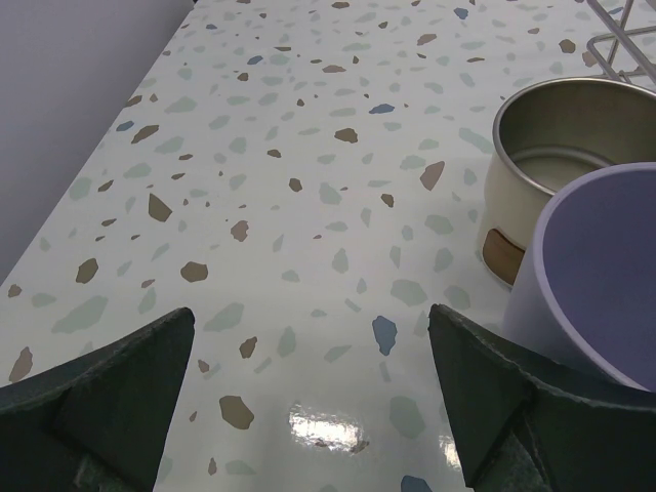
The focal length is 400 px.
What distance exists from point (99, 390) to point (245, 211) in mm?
192

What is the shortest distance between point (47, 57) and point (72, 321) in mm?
229

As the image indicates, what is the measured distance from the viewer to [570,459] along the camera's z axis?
0.065 meters

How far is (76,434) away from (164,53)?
0.420 meters

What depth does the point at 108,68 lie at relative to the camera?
0.383 m

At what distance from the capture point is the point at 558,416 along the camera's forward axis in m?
0.067

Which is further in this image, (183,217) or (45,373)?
(183,217)

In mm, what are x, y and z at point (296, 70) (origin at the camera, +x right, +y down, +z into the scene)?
(-34, -160, 356)

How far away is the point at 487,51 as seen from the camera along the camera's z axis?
337 mm

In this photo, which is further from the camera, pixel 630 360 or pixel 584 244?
pixel 630 360

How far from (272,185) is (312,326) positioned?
0.112 meters

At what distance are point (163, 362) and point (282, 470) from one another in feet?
0.309

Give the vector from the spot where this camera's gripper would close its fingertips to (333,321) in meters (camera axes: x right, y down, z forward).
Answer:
(0.008, 0.015, 0.070)

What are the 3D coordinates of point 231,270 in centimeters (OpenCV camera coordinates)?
(-6.3, 1.3, 24.6)

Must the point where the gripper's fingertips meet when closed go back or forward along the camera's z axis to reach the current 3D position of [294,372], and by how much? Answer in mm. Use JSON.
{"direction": "forward", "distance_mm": 57}

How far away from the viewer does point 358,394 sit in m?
0.195

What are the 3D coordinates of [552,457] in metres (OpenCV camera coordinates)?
(0.038, 0.036, 0.069)

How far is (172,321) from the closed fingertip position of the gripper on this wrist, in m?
0.048

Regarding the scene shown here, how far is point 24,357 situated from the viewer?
23.0 cm

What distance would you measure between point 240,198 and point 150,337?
0.176 m

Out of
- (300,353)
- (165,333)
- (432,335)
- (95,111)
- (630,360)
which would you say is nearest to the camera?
(165,333)

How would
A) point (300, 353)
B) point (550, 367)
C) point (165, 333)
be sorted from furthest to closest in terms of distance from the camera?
1. point (300, 353)
2. point (165, 333)
3. point (550, 367)

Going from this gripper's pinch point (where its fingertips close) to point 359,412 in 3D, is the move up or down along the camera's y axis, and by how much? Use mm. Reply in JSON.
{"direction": "down", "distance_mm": 54}

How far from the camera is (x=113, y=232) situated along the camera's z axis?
276 millimetres

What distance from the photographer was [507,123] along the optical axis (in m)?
0.184

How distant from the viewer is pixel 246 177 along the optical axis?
0.289 meters

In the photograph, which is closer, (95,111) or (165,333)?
(165,333)
